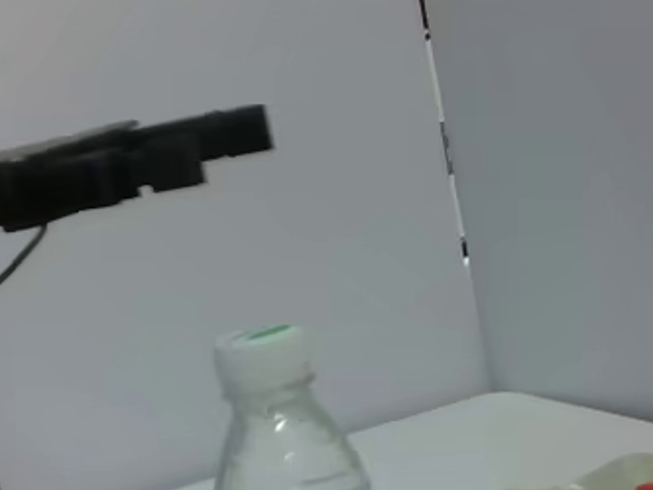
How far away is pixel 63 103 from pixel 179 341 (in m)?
0.190

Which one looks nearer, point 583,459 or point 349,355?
point 583,459

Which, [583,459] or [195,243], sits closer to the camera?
[583,459]

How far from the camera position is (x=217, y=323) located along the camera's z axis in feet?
2.938

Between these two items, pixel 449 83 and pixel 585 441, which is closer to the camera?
pixel 585 441

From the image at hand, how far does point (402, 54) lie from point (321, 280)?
0.623ft

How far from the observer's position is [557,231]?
87.3 cm

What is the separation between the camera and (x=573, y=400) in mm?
902

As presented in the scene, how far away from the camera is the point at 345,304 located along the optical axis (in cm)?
93.7

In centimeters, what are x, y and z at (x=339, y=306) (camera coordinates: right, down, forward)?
(1.0, 4.8, 93.6)

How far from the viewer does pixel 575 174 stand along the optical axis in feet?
2.761

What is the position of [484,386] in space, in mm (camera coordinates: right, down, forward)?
(133, 119, 990)

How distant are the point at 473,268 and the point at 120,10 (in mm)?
345

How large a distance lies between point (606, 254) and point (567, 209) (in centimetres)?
4.7

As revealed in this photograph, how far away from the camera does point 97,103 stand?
85.0cm

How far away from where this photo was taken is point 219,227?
35.13 inches

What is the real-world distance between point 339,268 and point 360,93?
13.8 centimetres

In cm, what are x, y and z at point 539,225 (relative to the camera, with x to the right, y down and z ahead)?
(16.0, -1.5, 89.0)

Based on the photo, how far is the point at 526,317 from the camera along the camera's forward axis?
93.2 cm

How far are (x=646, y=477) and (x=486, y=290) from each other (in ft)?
1.392

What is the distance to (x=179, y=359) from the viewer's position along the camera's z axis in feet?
2.901
